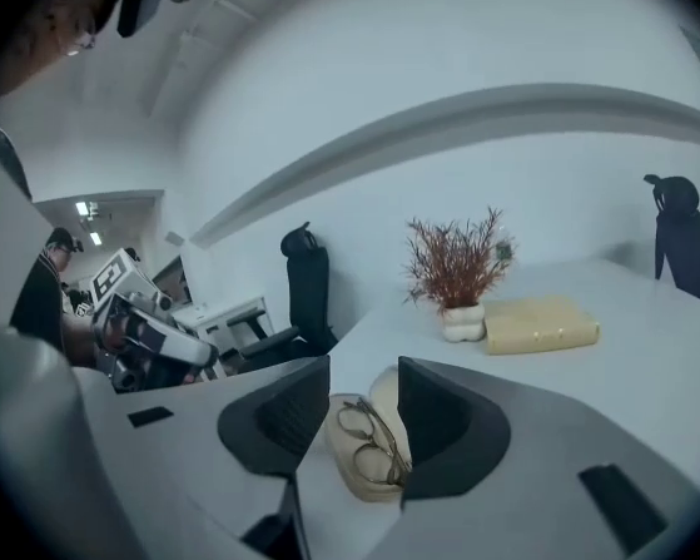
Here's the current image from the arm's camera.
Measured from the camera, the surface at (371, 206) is 91.3 cm away.
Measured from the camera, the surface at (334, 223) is 104.1 cm away.
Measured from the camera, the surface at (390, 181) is 83.1 cm away.
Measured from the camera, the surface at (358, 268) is 105.0 cm away.
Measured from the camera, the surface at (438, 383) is 6.8 cm away.
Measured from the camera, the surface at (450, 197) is 72.6 cm away.
